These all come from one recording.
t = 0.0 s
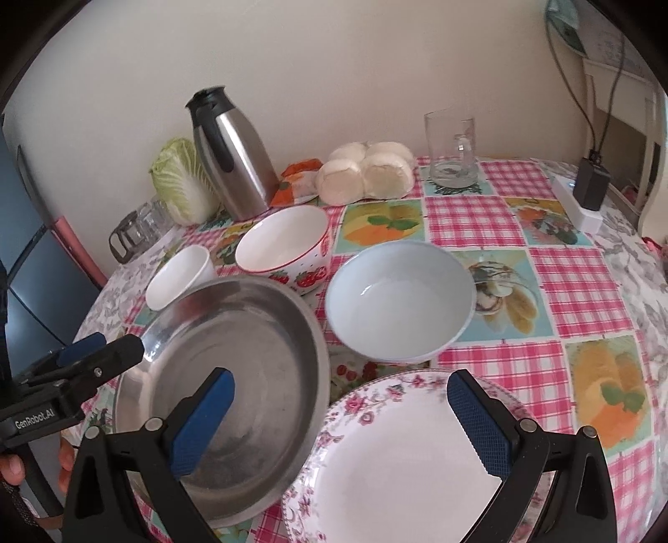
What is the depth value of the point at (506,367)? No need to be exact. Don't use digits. One hundred seventy-four millimetres.
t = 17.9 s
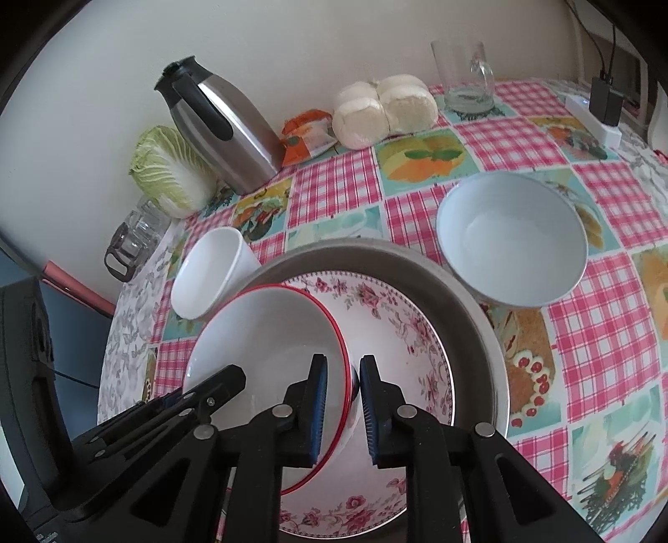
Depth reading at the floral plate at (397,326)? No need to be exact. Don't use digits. One hundred sixty-one millimetres.
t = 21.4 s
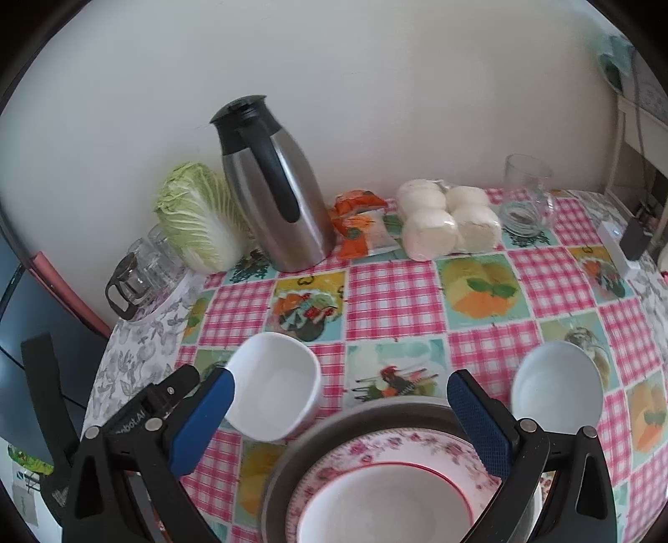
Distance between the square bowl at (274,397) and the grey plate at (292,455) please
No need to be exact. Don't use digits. One hundred nine millimetres.
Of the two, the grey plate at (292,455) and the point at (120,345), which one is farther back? The point at (120,345).
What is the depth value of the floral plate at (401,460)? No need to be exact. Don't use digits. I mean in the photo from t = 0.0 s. One hundred fifty-three millimetres.
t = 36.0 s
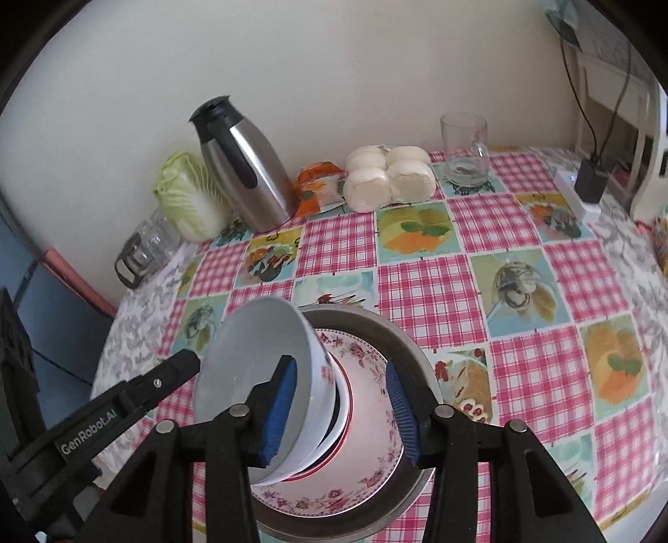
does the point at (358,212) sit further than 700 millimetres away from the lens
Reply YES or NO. NO.
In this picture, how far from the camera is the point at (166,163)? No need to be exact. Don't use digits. Three hundred eighty millimetres.
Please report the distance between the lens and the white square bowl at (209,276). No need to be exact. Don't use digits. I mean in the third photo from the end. Three hundred three millimetres.
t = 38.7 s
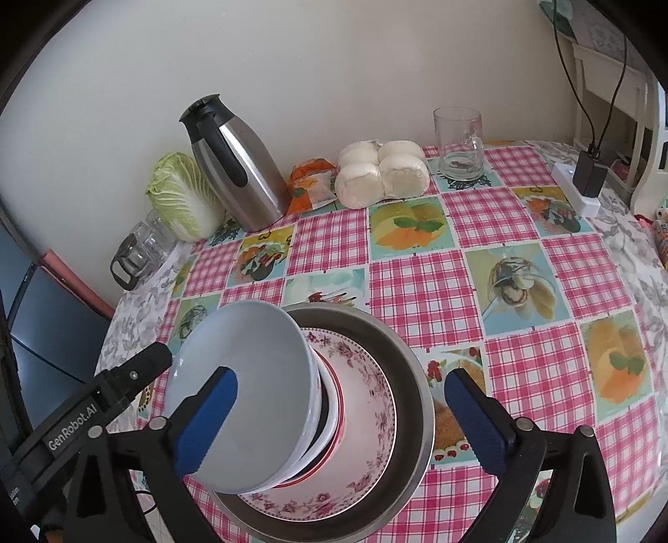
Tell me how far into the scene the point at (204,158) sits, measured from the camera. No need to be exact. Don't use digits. Three hundred fifty millimetres.
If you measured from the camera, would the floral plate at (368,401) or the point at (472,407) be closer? The point at (472,407).
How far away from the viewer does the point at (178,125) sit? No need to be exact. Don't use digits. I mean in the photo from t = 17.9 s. Two hundred eighty-six millimetres.
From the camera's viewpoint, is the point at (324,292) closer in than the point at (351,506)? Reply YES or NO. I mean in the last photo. NO.
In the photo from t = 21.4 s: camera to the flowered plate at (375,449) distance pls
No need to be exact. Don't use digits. One hundred eighty-nine millimetres.
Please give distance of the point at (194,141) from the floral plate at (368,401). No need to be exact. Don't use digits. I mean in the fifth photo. Four hundred sixty millimetres.
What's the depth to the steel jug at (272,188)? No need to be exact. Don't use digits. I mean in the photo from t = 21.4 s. Two hundred sixty millimetres.
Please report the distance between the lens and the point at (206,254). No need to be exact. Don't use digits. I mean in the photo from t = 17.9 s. Two hundred ninety-two millimetres.
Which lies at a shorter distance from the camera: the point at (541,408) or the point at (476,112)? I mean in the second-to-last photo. The point at (541,408).
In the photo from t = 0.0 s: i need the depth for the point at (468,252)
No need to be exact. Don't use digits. Two hundred sixty-four millimetres.
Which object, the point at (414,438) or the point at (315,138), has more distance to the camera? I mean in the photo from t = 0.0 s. The point at (315,138).
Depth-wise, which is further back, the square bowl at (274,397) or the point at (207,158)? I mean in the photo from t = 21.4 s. The point at (207,158).
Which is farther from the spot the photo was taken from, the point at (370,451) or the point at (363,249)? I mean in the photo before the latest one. The point at (363,249).
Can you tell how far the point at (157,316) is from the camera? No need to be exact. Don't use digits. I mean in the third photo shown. Four hundred fifty-four millimetres.
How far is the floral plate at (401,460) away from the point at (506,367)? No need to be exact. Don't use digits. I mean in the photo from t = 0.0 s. One hundred thirteen millimetres.
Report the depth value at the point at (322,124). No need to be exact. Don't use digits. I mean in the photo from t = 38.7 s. Four hundred sixty-four millimetres.
